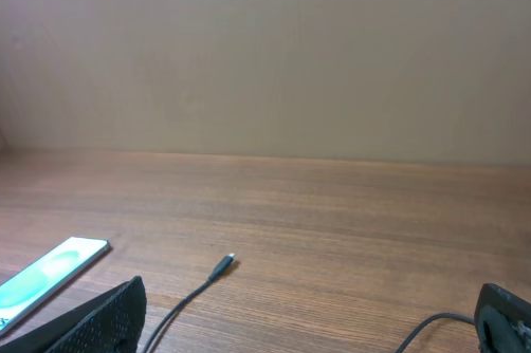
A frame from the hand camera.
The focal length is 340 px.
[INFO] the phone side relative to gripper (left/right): Left.
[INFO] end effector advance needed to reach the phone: 20.3 centimetres.
